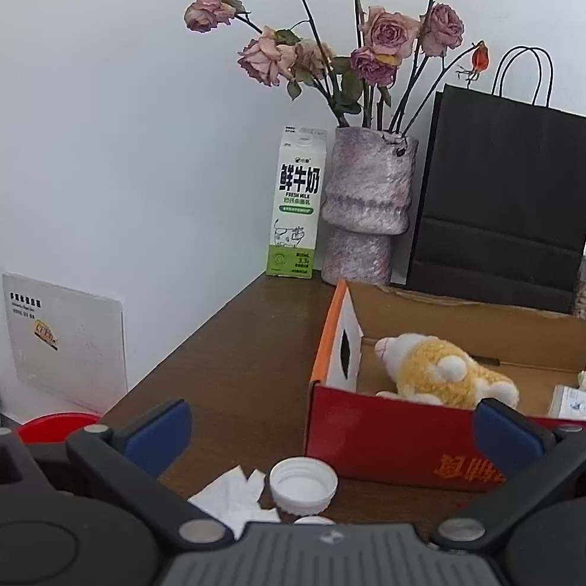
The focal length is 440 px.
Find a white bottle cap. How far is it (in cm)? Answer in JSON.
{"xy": [305, 486], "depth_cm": 25.5}
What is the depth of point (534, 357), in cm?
48.4
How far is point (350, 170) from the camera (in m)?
0.623
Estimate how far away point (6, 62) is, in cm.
78.1
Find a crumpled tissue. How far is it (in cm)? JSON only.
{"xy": [233, 501], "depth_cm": 20.8}
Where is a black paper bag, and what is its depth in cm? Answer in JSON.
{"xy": [506, 204], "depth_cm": 60.8}
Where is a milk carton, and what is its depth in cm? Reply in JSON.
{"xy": [296, 204], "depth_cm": 67.3}
